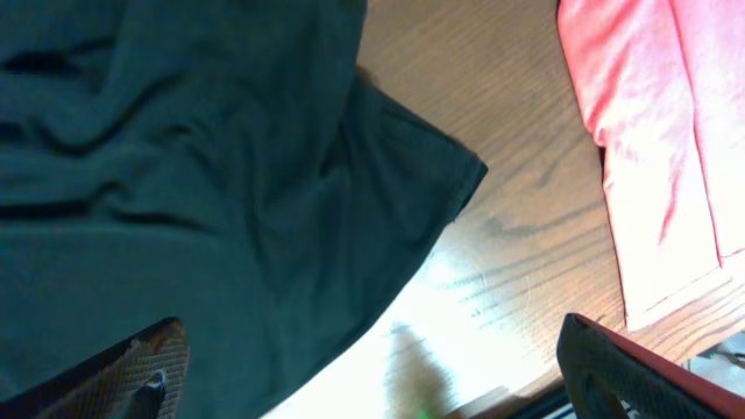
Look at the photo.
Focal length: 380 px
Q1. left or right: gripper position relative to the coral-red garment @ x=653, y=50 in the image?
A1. left

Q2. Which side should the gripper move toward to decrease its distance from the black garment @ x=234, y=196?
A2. left

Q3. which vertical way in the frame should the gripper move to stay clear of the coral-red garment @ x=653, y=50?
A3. down

